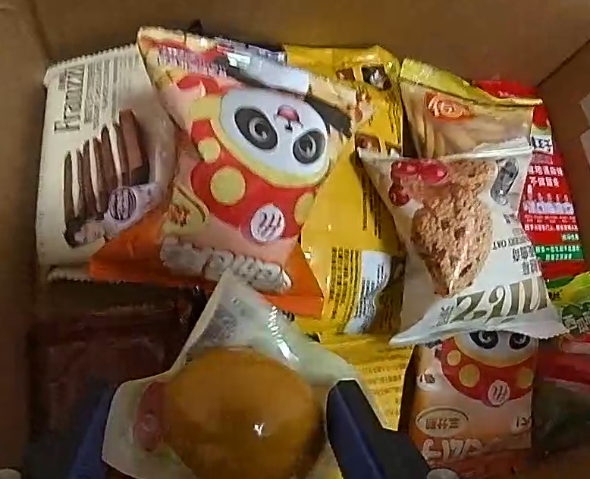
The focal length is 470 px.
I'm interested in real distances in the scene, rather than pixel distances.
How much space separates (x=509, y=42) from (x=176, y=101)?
21.1 centimetres

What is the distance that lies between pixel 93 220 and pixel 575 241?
267 mm

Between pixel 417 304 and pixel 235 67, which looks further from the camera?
pixel 417 304

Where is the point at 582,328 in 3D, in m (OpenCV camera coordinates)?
(0.154, 0.043, 0.210)

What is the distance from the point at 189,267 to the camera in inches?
5.45

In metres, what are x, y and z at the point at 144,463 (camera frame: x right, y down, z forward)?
(-0.035, 0.055, 0.100)

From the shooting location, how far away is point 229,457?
9.4 centimetres

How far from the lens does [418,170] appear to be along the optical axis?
0.588 feet

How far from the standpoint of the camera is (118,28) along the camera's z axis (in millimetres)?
194

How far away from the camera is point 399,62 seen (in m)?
0.241

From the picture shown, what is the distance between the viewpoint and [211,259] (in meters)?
0.136

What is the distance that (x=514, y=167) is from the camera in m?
0.182

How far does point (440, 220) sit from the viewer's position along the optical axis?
16.9cm

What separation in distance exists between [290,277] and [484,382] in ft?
0.374

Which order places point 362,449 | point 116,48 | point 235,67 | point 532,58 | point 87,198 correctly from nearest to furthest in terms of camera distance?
point 362,449
point 235,67
point 87,198
point 116,48
point 532,58

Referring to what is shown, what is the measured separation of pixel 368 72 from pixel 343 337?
134mm

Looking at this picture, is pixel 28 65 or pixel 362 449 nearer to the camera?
pixel 362 449

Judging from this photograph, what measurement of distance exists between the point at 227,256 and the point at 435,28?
0.177 metres

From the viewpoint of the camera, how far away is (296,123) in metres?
0.140

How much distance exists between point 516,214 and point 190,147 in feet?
0.428

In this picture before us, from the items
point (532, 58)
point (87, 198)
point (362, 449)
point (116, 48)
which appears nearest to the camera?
point (362, 449)

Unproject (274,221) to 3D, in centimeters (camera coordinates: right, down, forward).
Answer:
(-0.6, -0.5, 13.6)

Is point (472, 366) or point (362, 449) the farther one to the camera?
point (472, 366)
